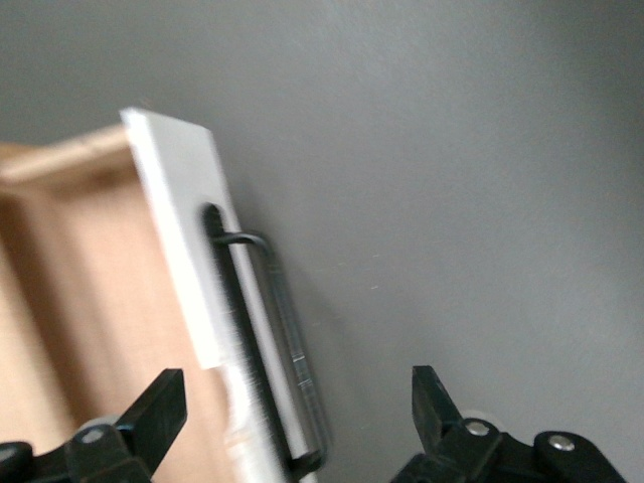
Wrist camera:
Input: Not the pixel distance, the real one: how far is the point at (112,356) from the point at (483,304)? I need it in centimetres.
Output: Approximately 32.8 centimetres.
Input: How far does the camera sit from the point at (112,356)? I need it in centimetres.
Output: The point at (112,356) sits about 29.2 centimetres away.
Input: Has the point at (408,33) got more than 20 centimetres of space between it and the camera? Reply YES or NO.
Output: YES
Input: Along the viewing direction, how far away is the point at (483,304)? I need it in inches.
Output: Its depth is about 14.9 inches.
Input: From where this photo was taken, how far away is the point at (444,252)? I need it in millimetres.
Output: That's 377 millimetres.
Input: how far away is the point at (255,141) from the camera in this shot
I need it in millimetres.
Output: I'd say 388 millimetres.
